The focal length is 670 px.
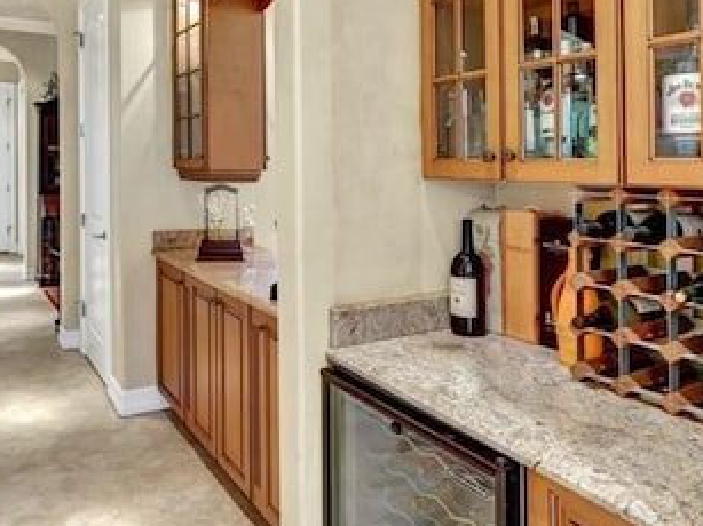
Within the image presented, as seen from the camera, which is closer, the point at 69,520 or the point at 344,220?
the point at 344,220

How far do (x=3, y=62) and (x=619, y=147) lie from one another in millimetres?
10195

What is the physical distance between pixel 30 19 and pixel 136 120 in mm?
4934

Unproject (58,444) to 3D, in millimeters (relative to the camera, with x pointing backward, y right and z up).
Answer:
(-3383, -1468, -896)

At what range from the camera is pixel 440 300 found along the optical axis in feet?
6.38

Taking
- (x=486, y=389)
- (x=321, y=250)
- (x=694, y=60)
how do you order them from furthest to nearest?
(x=321, y=250) → (x=486, y=389) → (x=694, y=60)

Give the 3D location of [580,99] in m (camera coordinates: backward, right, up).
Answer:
(-1.46, 0.49, 0.36)

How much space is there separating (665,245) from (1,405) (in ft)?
12.3

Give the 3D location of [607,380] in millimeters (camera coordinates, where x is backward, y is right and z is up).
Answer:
(-1506, 539, -241)

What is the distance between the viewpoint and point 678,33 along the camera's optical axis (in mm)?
1241

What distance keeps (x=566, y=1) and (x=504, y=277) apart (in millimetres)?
723

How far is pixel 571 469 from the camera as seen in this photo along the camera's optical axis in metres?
1.17

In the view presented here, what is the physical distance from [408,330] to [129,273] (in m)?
2.29

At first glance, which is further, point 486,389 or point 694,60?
point 486,389

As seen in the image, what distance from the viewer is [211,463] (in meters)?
3.19

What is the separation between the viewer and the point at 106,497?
9.47 ft

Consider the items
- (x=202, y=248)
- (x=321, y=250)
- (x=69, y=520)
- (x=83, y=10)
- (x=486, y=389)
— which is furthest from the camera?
(x=83, y=10)

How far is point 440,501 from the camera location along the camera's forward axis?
5.15 ft

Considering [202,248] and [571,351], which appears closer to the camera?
[571,351]

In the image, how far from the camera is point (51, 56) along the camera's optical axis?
807cm

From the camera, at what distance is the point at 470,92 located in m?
1.73

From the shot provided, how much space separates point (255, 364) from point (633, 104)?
165cm

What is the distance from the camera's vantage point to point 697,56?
1.21 metres
